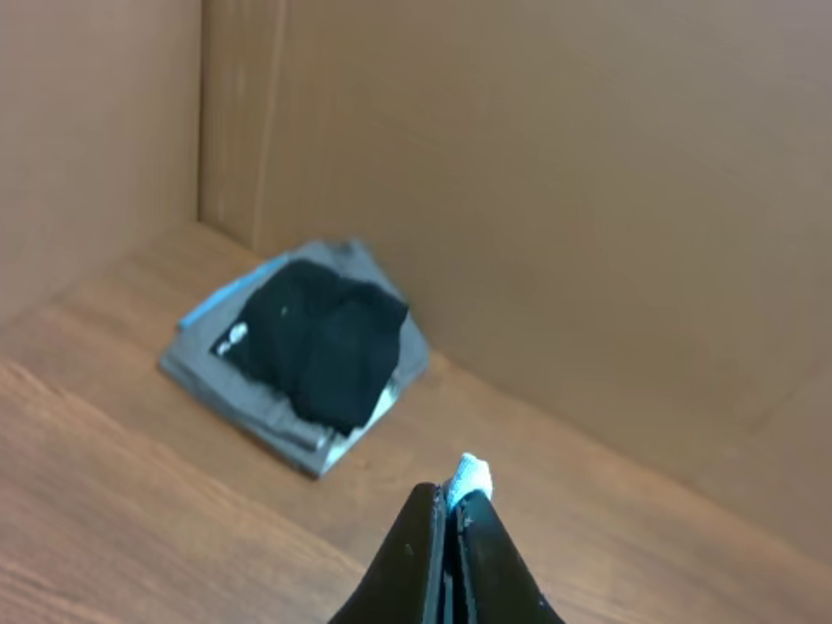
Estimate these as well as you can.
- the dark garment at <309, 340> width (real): 20.6 centimeters
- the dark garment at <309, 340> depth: 70.3 centimeters
